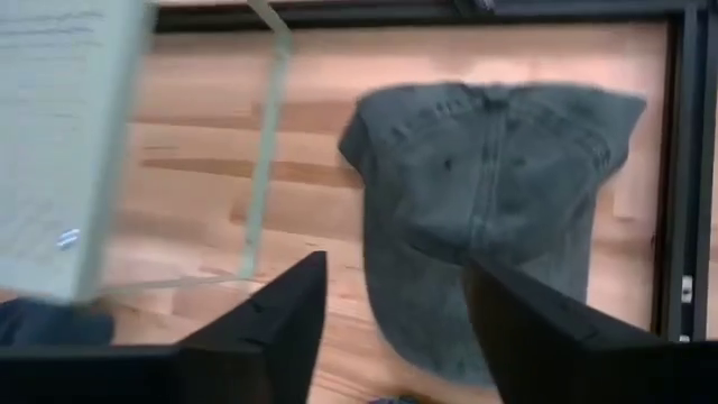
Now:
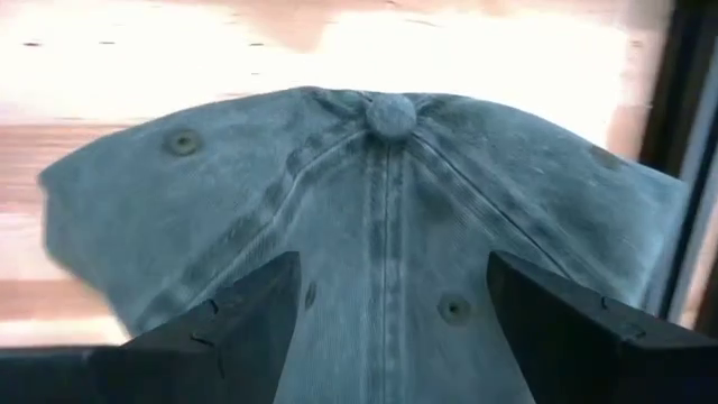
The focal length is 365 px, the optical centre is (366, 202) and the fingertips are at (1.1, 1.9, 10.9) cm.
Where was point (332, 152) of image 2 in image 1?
[466, 108]
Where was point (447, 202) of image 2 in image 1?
[520, 121]
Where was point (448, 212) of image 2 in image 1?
[520, 125]
